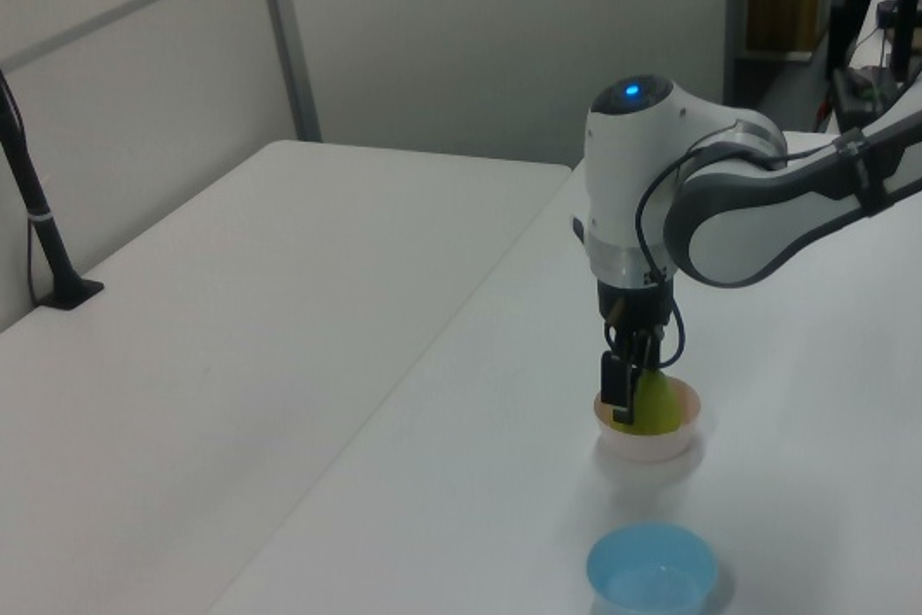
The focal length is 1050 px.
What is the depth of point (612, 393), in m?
1.049
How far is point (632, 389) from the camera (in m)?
1.042
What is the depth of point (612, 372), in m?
1.009
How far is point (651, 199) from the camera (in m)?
0.906
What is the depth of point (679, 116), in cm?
87.3
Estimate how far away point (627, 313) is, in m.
0.997
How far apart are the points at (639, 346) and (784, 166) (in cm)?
23.8
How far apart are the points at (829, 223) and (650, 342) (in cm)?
26.4
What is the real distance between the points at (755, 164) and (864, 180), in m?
0.089
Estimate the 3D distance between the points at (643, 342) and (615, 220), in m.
0.154
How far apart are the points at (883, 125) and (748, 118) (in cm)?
13.9
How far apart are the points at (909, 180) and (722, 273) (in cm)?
15.5
